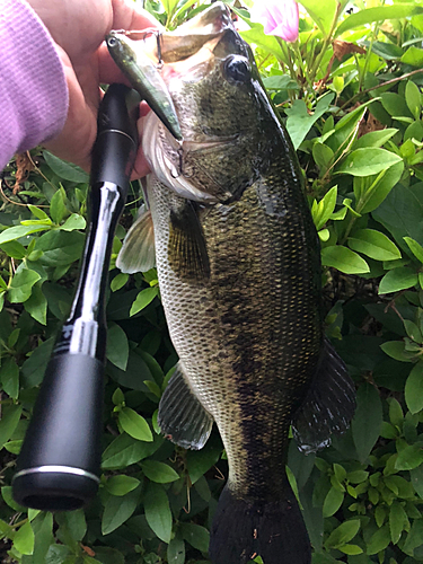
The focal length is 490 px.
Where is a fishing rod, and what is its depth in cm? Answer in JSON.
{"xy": [80, 335], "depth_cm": 21.7}
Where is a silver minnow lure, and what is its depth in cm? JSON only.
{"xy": [143, 79], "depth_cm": 26.4}
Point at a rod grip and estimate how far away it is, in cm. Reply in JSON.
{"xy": [59, 430], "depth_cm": 19.0}
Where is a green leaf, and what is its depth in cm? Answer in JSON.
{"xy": [367, 421], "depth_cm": 38.5}
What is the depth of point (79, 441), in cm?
19.1
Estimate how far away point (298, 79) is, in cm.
38.7
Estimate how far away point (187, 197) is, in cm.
31.1
